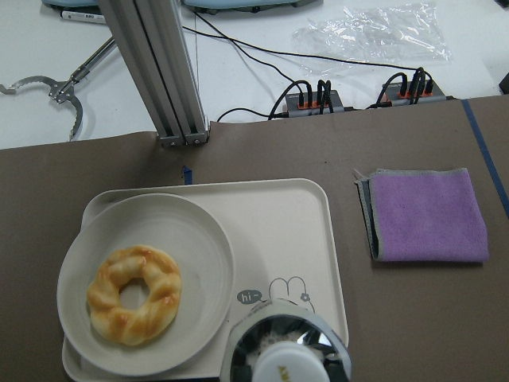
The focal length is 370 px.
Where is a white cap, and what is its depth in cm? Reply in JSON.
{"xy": [287, 361], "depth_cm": 15.7}
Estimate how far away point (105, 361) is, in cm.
37.8
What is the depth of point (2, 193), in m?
0.49
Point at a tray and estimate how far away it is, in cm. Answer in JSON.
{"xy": [274, 222], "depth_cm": 46.0}
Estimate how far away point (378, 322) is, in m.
0.41
